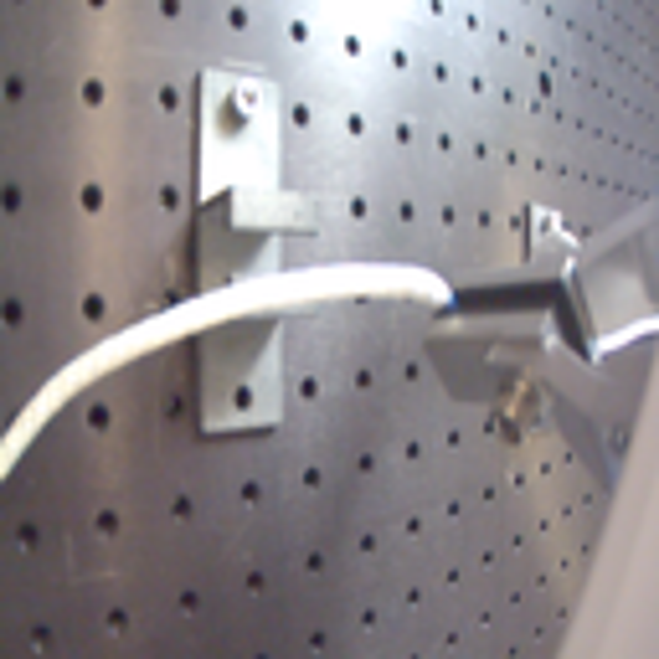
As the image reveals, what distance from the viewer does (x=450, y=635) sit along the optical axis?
23.9 centimetres

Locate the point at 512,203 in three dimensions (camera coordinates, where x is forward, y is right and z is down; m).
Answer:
(0.255, 0.088, -0.048)

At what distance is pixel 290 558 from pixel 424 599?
7.2 centimetres

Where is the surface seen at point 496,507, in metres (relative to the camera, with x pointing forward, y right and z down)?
(0.250, 0.079, 0.063)

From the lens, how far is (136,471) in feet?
0.507

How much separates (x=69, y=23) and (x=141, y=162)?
40mm

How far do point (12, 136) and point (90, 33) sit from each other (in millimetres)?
33

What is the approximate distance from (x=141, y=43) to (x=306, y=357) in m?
0.097

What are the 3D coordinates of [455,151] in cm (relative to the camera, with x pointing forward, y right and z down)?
(23.2, 5.4, -6.1)

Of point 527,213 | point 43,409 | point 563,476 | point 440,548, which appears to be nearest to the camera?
point 43,409

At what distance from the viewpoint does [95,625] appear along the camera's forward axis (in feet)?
0.478

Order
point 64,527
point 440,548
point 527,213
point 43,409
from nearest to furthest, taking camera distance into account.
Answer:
point 43,409 < point 64,527 < point 440,548 < point 527,213

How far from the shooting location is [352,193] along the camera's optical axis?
0.654 ft

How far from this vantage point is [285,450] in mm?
184

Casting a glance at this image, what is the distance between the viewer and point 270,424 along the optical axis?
7.11 inches

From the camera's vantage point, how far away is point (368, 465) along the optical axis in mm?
207

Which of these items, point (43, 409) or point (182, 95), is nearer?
point (43, 409)

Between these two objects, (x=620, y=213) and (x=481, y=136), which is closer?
(x=481, y=136)

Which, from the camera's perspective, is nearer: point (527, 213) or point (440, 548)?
point (440, 548)

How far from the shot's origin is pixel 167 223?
0.160 m

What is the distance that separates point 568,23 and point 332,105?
200 mm

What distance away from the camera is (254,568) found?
0.581ft

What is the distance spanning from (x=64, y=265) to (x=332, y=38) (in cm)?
11.5
